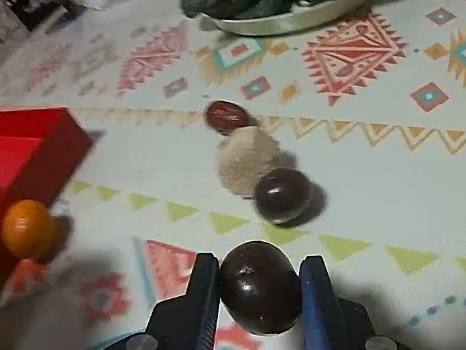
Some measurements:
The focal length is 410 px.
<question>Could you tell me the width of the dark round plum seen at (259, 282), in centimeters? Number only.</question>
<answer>2.2</answer>
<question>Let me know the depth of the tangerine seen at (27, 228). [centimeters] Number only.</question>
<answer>21.4</answer>
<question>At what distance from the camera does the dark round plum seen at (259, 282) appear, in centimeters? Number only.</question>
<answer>10.8</answer>
